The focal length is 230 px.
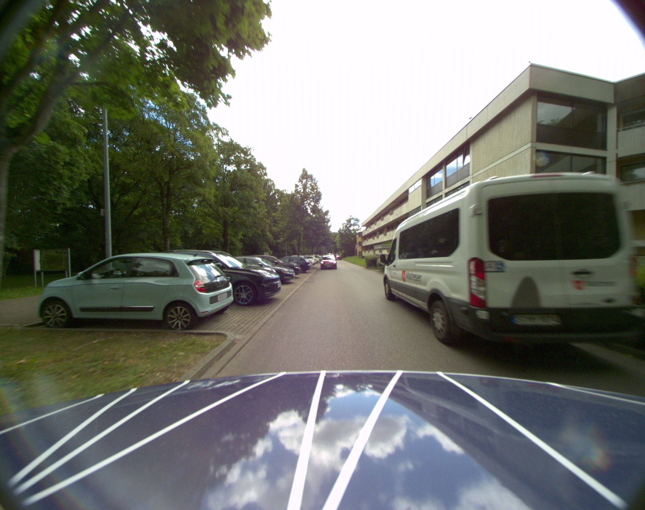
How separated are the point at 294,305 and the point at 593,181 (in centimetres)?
698

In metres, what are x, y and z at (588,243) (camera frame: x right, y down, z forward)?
(2.37, -0.13, 2.03)

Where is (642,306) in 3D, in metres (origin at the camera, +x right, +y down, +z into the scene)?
(2.76, 0.43, 1.96)

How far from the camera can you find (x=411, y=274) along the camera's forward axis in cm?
498

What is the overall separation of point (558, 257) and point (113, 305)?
6682 mm

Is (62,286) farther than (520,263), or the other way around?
(62,286)

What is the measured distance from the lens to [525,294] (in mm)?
2058

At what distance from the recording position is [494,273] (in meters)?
2.44

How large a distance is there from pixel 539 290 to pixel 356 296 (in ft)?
23.6

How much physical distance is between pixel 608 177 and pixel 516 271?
1.16 meters

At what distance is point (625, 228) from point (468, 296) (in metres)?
1.42

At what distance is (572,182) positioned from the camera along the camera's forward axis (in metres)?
2.07

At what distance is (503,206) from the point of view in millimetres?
2349

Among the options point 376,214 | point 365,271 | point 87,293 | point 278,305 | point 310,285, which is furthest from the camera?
point 376,214

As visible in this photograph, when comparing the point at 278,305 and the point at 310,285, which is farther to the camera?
the point at 310,285

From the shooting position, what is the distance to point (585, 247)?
2.03 meters

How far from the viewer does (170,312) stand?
14.9 ft

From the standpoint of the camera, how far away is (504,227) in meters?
2.29

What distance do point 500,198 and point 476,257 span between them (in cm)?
68

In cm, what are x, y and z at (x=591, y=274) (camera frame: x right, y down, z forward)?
(237, 15, 200)

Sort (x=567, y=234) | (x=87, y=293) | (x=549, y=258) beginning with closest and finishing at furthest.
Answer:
(x=549, y=258) → (x=567, y=234) → (x=87, y=293)

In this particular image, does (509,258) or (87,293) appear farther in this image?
(87,293)

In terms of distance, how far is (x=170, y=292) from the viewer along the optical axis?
4371 mm
